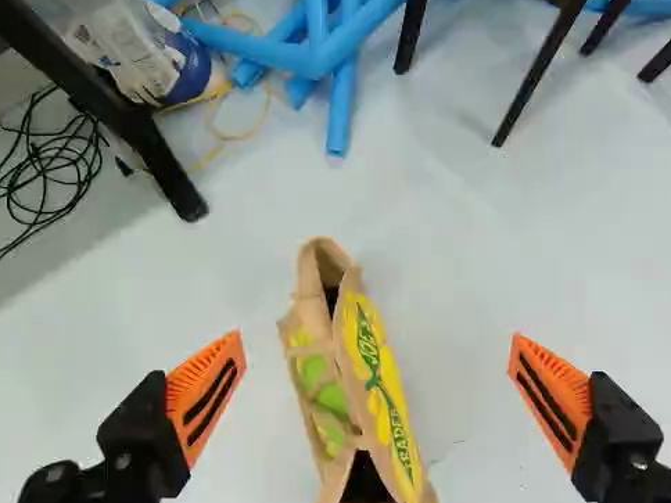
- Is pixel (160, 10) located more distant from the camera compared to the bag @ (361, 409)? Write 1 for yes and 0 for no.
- 1
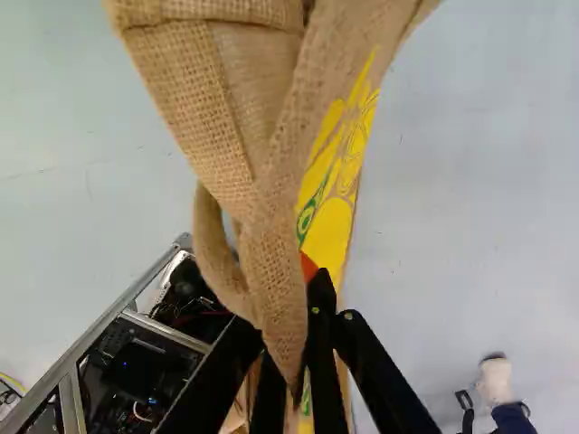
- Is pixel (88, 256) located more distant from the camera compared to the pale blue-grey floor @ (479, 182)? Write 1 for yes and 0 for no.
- 1
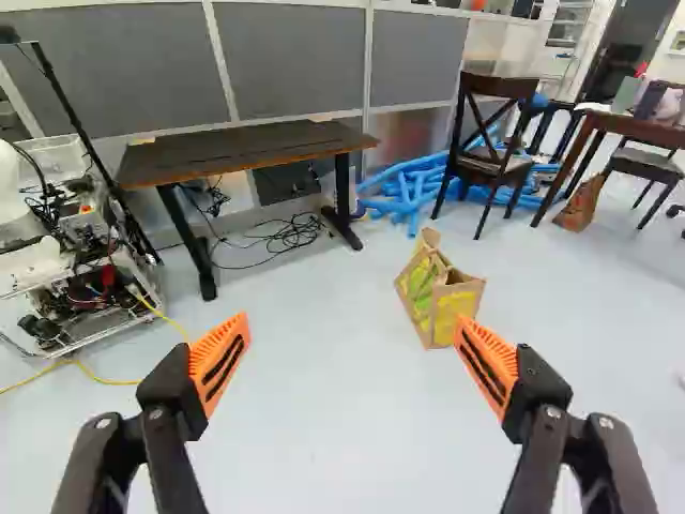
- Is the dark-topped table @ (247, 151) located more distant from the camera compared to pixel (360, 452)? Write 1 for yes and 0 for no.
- 1
